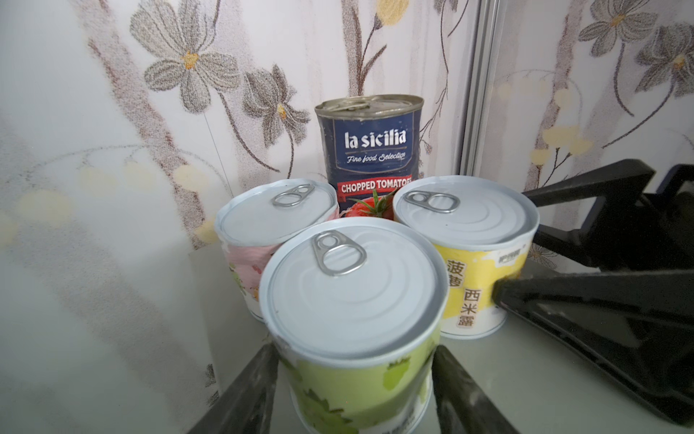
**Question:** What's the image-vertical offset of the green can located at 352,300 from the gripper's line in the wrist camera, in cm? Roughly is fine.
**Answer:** up by 2 cm

